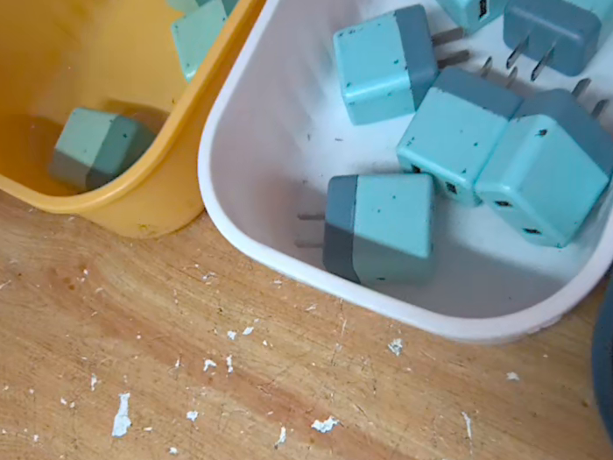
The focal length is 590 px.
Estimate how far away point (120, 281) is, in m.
0.311
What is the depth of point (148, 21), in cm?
36.1
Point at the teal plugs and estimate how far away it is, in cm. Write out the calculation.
Position in the image: (466, 134)
Edges: (435, 178), (478, 78)
Size in the image = √((478 - 435)² + (178 - 78)²) = 109 px
Physical size ≈ 4.6 cm
Distance from the camera = focal length · physical size / size in the image = 590 · 4.6 / 109 = 24.9 cm
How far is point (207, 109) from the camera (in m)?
0.261
